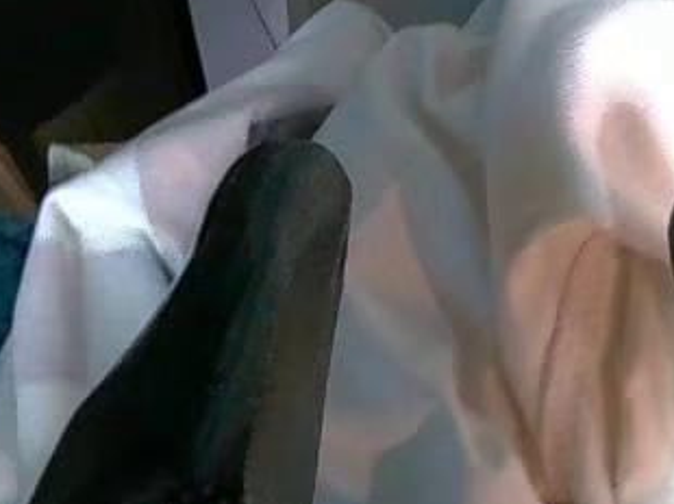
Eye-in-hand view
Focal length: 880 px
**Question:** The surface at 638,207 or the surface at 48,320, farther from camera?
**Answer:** surface at 48,320

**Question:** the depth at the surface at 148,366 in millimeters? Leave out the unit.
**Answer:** 71

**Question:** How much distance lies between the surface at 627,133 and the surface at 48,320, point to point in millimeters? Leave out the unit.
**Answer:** 116

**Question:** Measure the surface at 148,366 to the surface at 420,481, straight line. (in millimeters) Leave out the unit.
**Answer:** 79

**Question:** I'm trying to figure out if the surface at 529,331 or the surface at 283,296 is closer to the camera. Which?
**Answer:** surface at 283,296

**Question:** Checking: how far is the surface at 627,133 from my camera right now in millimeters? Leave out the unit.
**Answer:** 132

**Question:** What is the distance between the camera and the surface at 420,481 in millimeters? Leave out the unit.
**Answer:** 140

